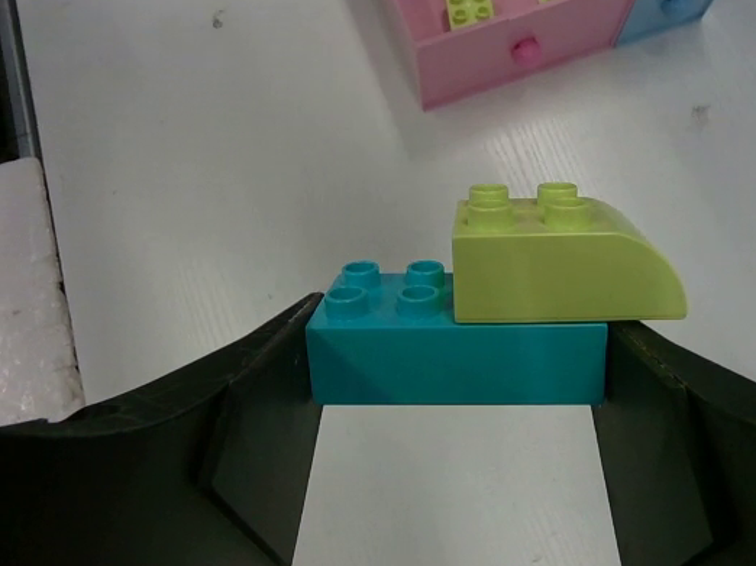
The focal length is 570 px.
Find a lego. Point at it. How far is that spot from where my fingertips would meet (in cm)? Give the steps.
Where the fingertips would meet: at (455, 308), depth ~ 14.9 cm
Lego: at (384, 339), depth ~ 11.9 cm
Forward = object depth - fingertip depth = 11.9 - 14.9 = -3.0 cm
Right of the fingertips ~ -1.5 cm
Down from the fingertips ~ 0.2 cm
Straight-line distance = sqrt(forward**2 + right**2 + down**2) = sqrt((-3.0)**2 + (-1.5)**2 + 0.2**2) = 3.4 cm
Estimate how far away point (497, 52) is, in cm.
36.3
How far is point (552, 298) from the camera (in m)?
0.117
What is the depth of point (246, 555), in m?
0.091
